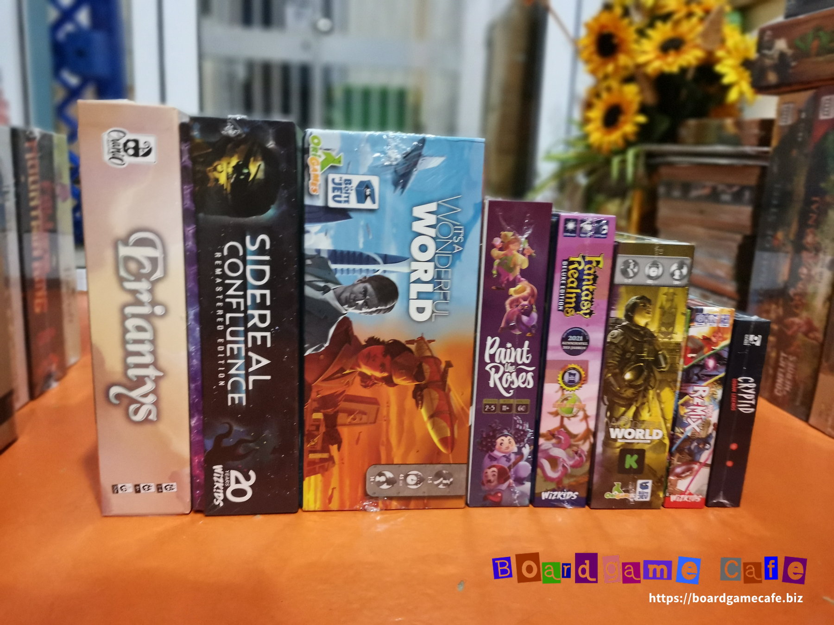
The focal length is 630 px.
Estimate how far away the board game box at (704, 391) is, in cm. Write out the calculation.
Opposite edges: (711, 305), (686, 507)
True size ≈ 18.4 cm
Apparent size = √((711 - 686)² + (507 - 305)²) = 204 px
Depth = focal length × true size / apparent size = 630 × 18.4 / 204 = 56.8 cm
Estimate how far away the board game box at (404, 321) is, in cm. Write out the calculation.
Opposite edges: (394, 132), (390, 510)
True size ≈ 34.3 cm
Apparent size = √((394 - 390)² + (510 - 132)²) = 378 px
Depth = focal length × true size / apparent size = 630 × 34.3 / 378 = 57.2 cm
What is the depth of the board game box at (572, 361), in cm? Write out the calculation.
Opposite edges: (586, 214), (563, 506)
True size ≈ 27.6 cm
Apparent size = √((586 - 563)² + (506 - 214)²) = 293 px
Depth = focal length × true size / apparent size = 630 × 27.6 / 293 = 59.3 cm
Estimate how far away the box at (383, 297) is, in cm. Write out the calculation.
Opposite edges: (390, 131), (390, 510)
True size ≈ 34.4 cm
Apparent size = 510 - 131 = 379 px
Depth = focal length × true size / apparent size = 630 × 34.4 / 379 = 57.2 cm
